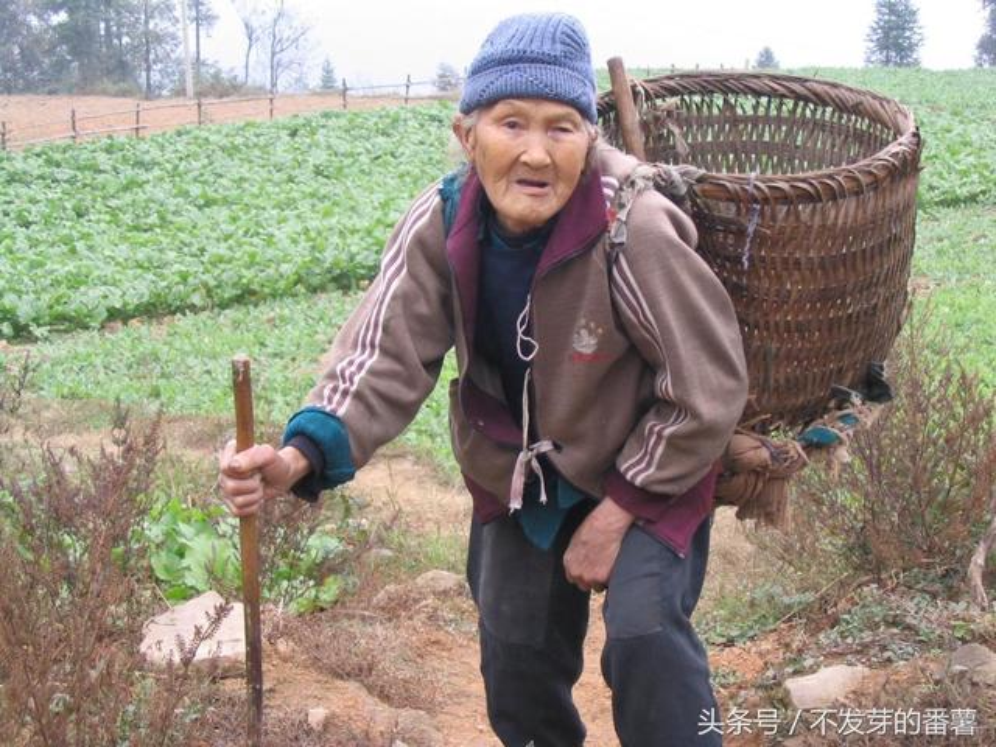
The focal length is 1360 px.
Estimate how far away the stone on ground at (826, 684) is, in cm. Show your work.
Endpoints: (788, 699), (869, 672)
True size ≈ 23.0 cm
Apparent size = √((869 − 788)² + (699 − 672)²) = 85 px
Distance from the camera = focal length × true size ÷ apparent size = 1360 × 23.0 ÷ 85 = 368.0 cm
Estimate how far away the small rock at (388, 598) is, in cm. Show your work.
Endpoints: (373, 597), (404, 597)
True size ≈ 11.2 cm
Apparent size = 404 − 373 = 31 px
Distance from the camera = focal length × true size ÷ apparent size = 1360 × 11.2 ÷ 31 = 491.4 cm
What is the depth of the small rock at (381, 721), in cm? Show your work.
Endpoints: (379, 701), (380, 746)
True size ≈ 12.8 cm
Apparent size = √((380 − 379)² + (746 − 701)²) = 45 px
Distance from the camera = focal length × true size ÷ apparent size = 1360 × 12.8 ÷ 45 = 386.8 cm
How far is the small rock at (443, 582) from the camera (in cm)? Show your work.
Endpoints: (415, 583), (465, 583)
True size ≈ 19.2 cm
Apparent size = 465 − 415 = 50 px
Distance from the camera = focal length × true size ÷ apparent size = 1360 × 19.2 ÷ 50 = 522.2 cm
